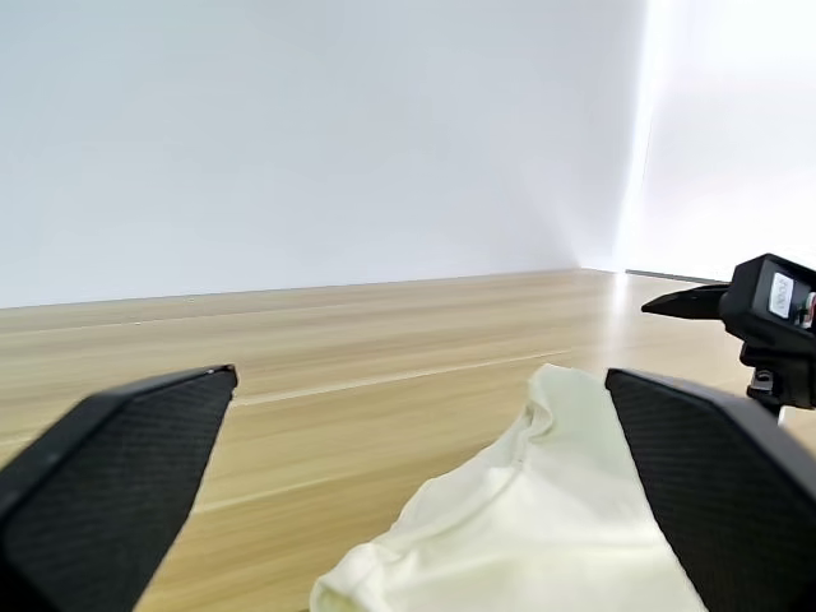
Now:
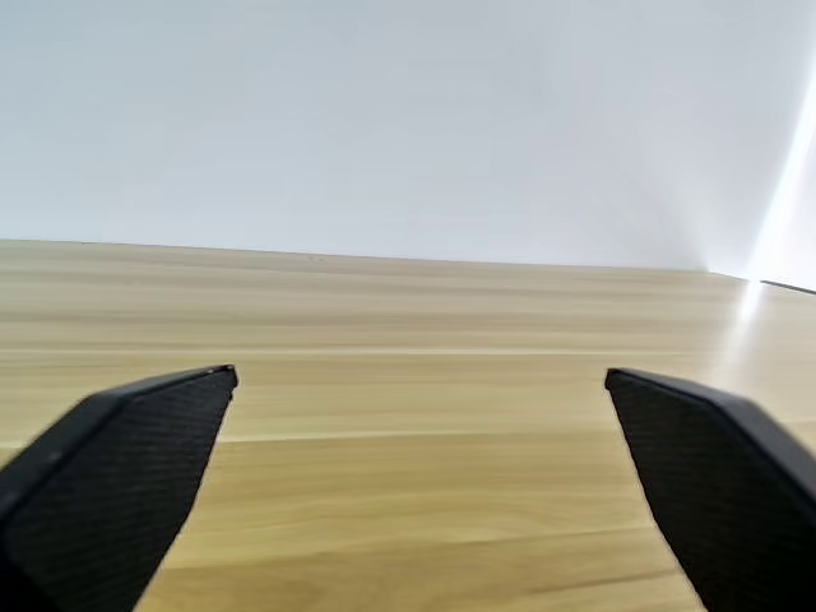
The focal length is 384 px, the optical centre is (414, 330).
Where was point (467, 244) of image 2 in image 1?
[359, 267]
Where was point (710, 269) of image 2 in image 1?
[581, 266]
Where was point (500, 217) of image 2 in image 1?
[387, 239]
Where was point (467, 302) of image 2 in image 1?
[355, 330]
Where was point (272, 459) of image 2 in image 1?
hidden
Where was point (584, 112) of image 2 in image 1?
[448, 136]
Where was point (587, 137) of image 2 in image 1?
[455, 158]
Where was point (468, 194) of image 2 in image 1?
[352, 220]
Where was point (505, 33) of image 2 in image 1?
[361, 66]
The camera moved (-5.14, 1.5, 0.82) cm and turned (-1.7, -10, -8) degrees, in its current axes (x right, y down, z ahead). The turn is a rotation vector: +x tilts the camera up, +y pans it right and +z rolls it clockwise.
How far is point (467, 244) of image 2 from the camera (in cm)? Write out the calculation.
Match in image 1: (359, 267)
Lens distortion: small
Without the rotation = (359, 267) rotated by (1.7, 10, 8) degrees = (436, 253)
Shift in x = 436 - 467 = -31 px
Pixels from centre = 436 - 414 = 22 px
Depth = (focal length · move right - pixels from centre · move ahead) / shift = (384 · (-5.14) - 22 · 0.82) / (-31) = (-1973.76 - 18.04) / (-31) = -1991.8 / (-31) = 64.3 cm
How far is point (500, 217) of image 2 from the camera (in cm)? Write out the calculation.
Match in image 1: (387, 239)
Lens distortion: small
Without the rotation = (387, 239) rotated by (1.7, 10, 8) degrees = (468, 228)
Shift in x = 468 - 500 = -32 px
Pixels from centre = 468 - 414 = 54 px
Depth = (focal length · move right - pixels from centre · move ahead) / shift = (384 · (-5.14) - 54 · 0.82) / (-32) = (-1973.76 - 44.28) / (-32) = -2018.04 / (-32) = 63.1 cm
